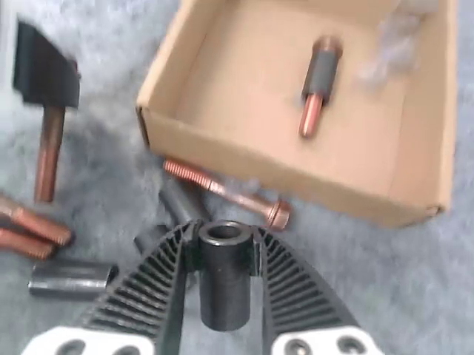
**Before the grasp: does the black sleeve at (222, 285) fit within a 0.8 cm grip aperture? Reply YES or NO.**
NO.

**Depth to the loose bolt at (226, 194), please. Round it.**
About 0.18 m.

